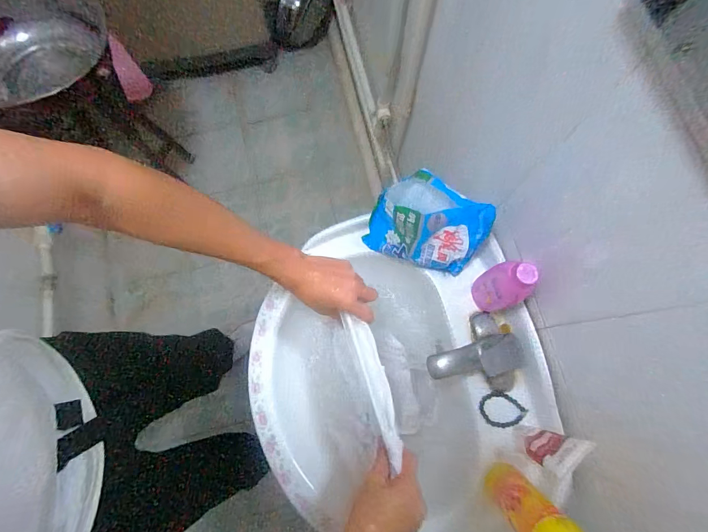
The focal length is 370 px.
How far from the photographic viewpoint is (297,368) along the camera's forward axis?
2.207 feet

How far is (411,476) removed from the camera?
45.8 cm

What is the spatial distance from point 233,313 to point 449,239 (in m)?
1.056

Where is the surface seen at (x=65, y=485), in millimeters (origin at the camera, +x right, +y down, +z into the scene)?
(-327, 248, 417)

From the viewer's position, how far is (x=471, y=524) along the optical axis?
0.541 m

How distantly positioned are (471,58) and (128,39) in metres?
1.206

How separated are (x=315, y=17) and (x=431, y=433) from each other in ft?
4.767

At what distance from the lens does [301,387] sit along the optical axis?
669 mm

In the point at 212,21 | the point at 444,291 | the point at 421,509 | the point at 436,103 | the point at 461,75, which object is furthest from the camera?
the point at 212,21

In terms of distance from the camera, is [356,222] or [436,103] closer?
[356,222]

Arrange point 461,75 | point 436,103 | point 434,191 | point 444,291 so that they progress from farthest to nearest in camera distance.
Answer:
point 436,103, point 461,75, point 444,291, point 434,191

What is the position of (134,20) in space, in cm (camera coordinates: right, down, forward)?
(-79.2, -88.4, 132.6)

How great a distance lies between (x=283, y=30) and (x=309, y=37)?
0.110 m

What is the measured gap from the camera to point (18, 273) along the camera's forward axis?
0.996m

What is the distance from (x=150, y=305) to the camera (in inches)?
56.67

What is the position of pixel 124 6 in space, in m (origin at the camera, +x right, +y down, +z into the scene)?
(-0.779, -0.879, 1.247)

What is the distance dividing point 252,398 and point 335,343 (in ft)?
0.562

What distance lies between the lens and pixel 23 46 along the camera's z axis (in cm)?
90.7

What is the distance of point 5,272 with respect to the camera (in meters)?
0.946

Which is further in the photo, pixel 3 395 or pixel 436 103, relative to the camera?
pixel 436 103

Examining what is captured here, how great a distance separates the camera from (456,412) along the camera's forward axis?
2.073 ft

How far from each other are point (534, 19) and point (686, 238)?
0.579 metres

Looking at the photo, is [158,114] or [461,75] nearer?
[461,75]
